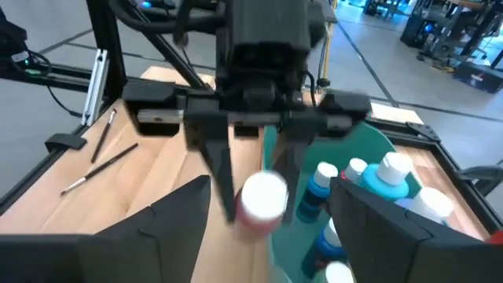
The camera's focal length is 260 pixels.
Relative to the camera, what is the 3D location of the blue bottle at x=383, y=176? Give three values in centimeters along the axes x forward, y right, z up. (26.8, 14.2, -3.5)
